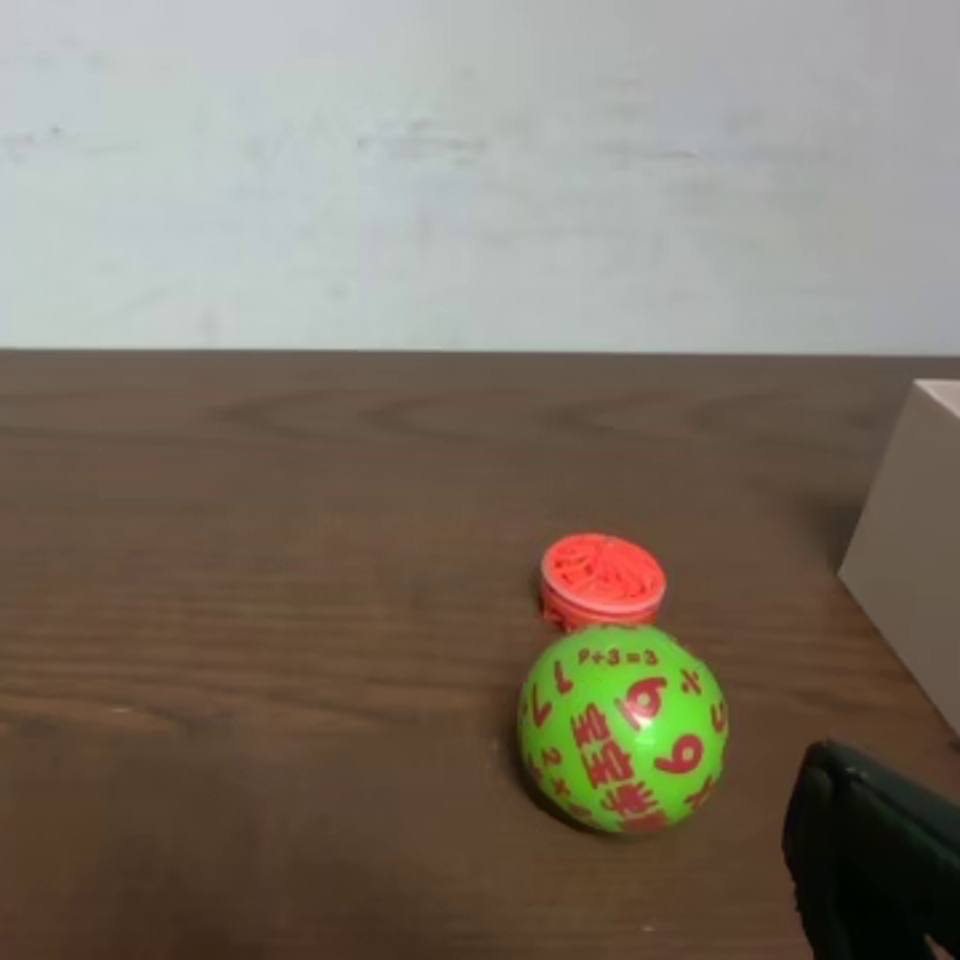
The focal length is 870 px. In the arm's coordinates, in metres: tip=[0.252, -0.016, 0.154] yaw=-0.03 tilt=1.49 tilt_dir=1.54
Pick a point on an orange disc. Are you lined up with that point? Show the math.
Orange disc: at (604, 577)
Where the gripper would land, going straight down: below the picture
Offset right in the picture ≈ 0.106 m
Offset up in the picture ≈ 0.229 m
Picture right, in the arm's axes = (cos(yaw), sin(yaw)) = (cos(-0.03), sin(-0.03)) = (1.000, -0.030)
Picture up, in the arm's axes = (-sin(yaw), cos(yaw)) = (0.030, 1.000)
Move = offset right × picture right + offset up × picture up = 0.106 × (1.000, -0.030) + 0.229 × (0.030, 1.000) = (0.113, 0.226) m
Target = tip + move = (0.252, -0.016) + (0.113, 0.226) = (0.365, 0.210) m
Distance to move = √(0.113² + 0.226²) = 0.253 m
Lined up (within 0.02 m)? 0.253 ≥ 0.02, so no
